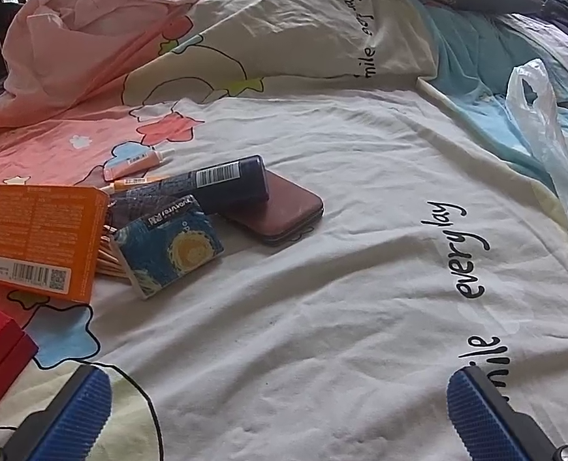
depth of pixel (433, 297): 9.4 in
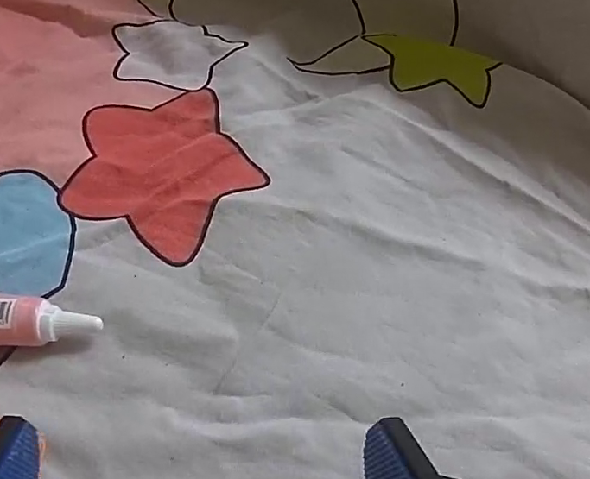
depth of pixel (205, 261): 7.0 in
